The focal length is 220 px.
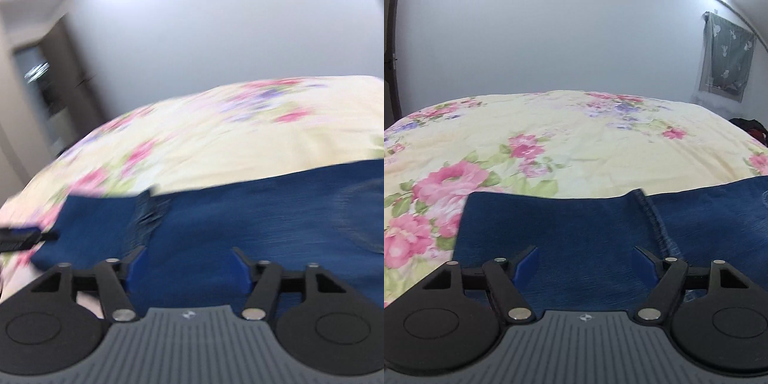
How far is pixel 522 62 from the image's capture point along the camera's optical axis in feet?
5.520

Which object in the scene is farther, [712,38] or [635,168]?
[712,38]

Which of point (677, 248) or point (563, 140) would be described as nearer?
point (677, 248)

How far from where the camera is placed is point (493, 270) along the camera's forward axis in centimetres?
8.8

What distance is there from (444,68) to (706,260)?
231.6cm

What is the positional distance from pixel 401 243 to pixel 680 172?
1.686ft

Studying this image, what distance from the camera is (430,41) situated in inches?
53.96

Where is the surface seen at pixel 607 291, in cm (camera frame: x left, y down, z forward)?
(-3.1, 10.0, 20.4)

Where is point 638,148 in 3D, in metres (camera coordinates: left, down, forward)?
(-0.148, -0.103, 0.495)

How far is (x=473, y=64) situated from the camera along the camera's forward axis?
1605 mm

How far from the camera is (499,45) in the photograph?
155.6 centimetres

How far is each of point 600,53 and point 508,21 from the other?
90.4 cm

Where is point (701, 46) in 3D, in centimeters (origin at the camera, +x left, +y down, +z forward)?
(-139.2, -166.5, 177.0)

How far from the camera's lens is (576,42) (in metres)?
1.649

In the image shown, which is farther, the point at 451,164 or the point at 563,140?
the point at 563,140

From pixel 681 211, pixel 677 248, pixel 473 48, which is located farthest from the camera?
pixel 473 48

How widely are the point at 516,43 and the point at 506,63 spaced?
21.4 centimetres

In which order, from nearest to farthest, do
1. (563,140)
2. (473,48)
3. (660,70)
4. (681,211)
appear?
(681,211), (563,140), (473,48), (660,70)

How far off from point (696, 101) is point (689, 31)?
872 mm

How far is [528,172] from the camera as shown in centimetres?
38.0

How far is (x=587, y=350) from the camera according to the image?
0.045 meters

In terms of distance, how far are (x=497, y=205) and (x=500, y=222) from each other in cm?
2.0

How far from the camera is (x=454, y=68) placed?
158.5 centimetres
